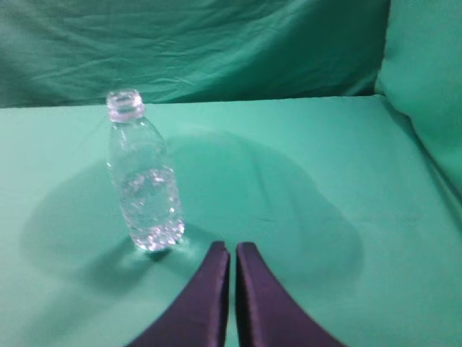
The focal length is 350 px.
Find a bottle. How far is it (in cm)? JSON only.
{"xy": [141, 173], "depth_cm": 33.5}
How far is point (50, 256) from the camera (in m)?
0.400
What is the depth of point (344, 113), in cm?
62.0
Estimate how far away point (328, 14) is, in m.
0.640
